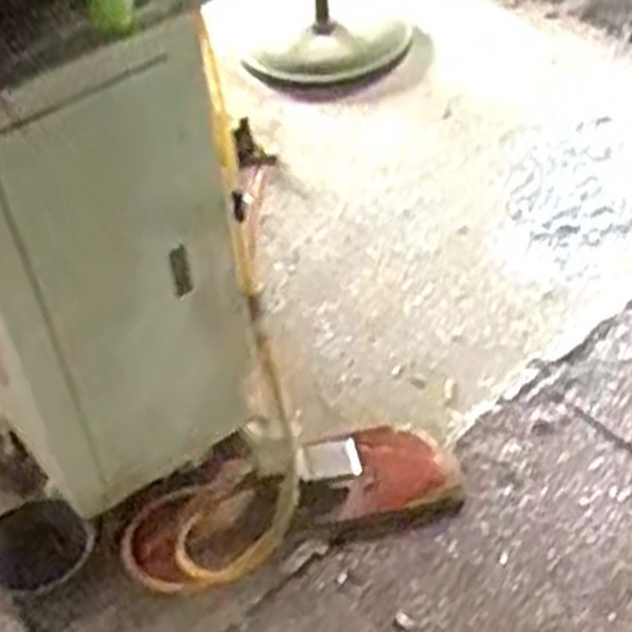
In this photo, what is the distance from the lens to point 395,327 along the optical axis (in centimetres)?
213.4

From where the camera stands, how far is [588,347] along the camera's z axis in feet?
6.920

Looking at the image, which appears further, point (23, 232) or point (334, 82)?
point (334, 82)

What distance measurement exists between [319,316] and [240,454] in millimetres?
416

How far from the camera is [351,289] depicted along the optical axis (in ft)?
7.309

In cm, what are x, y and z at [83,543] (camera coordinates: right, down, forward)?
(-36.8, 36.0, 176.4)

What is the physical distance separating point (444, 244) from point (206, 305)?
801mm

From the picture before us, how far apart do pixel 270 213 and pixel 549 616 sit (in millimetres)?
1064

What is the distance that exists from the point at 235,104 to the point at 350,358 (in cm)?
76.3

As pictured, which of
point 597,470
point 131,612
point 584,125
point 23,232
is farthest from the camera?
point 584,125

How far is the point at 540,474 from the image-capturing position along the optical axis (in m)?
1.881

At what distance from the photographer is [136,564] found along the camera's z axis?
1.759 meters

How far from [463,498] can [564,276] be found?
645 mm

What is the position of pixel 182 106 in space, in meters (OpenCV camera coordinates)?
(-0.160, -0.251, 1.367)

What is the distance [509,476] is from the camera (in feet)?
6.166

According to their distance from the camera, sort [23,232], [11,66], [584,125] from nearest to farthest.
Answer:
[11,66], [23,232], [584,125]

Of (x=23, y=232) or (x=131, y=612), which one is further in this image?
(x=131, y=612)

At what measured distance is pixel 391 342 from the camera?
2113 mm

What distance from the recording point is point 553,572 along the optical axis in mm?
1746

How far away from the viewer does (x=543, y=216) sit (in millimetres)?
2381

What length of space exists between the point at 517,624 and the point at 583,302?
75.2 cm

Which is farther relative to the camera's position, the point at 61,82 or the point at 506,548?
the point at 506,548

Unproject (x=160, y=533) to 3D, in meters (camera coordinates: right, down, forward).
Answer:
(-0.249, 0.349, 1.786)
